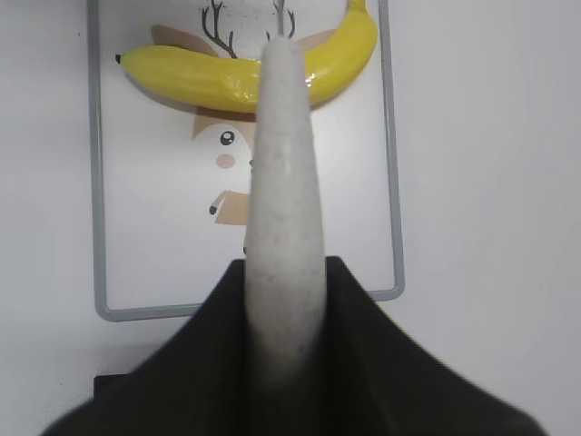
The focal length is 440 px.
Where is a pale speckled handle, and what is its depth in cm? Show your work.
Location: (283, 182)
Edges: (285, 38), (285, 375)
Apparent size = 375 - 38 = 337 px
Real size: about 8.4 cm
Distance from the camera = focal length * real size / apparent size = 440 * 8.4 / 337 = 11.0 cm
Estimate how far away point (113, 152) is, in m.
0.320
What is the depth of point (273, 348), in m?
0.093
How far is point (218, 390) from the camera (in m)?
0.067
